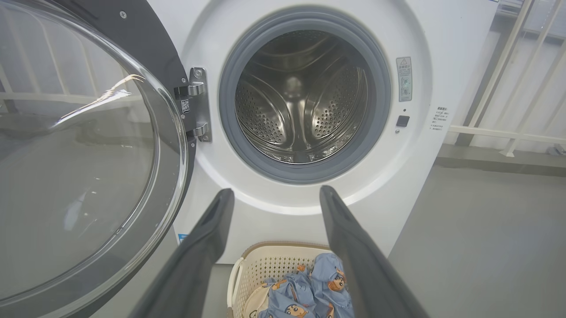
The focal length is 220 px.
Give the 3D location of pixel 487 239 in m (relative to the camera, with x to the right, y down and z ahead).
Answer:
(0.768, 0.328, 0.783)

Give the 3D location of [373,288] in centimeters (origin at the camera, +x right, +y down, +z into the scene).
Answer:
(2.7, 4.0, 6.3)

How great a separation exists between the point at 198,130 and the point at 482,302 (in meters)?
0.86

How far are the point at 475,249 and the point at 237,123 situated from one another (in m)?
0.92

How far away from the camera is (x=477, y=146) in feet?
4.25

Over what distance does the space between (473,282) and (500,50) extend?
1.08 metres

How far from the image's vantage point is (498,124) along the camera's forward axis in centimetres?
116.0

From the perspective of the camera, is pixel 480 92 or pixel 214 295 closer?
pixel 214 295

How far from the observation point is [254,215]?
1.695 ft

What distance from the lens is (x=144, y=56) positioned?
259mm

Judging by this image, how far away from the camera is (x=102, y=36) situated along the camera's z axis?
0.693 feet

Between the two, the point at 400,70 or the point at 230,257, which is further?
the point at 230,257

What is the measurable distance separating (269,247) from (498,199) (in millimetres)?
1191

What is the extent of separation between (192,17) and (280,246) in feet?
1.65

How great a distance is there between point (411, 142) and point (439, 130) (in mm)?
54

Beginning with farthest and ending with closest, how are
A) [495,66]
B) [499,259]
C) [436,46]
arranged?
[495,66], [499,259], [436,46]

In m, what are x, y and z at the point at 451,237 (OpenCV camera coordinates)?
(0.625, 0.316, 0.785)

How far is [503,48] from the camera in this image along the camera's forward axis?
98.5cm

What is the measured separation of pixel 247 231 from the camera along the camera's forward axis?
1.779 ft

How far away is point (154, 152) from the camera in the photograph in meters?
0.30

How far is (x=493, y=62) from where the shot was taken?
3.425ft

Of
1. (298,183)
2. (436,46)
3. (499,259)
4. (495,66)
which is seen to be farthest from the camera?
(495,66)

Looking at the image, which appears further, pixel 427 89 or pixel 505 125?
pixel 505 125
